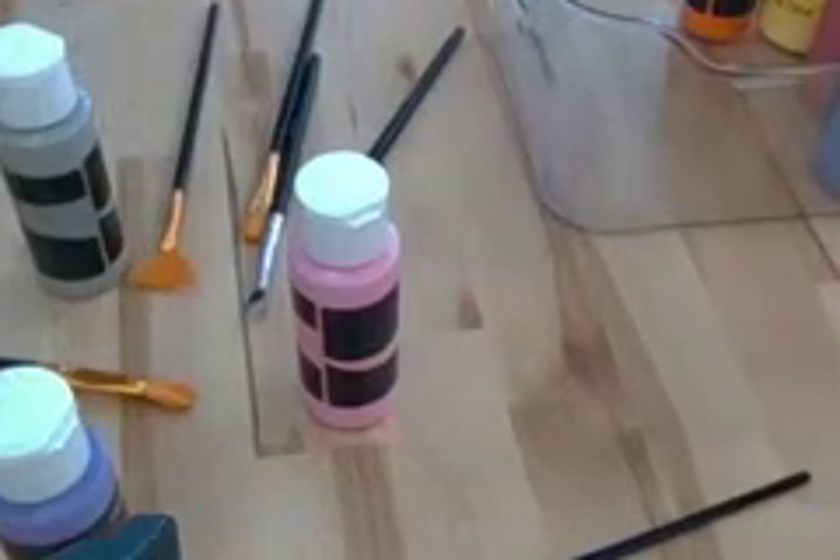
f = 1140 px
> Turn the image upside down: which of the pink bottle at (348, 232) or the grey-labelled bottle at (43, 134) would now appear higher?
the pink bottle
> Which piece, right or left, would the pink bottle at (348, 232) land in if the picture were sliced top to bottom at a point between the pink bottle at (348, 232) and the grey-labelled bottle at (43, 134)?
right
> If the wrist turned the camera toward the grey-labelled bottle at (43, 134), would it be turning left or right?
left
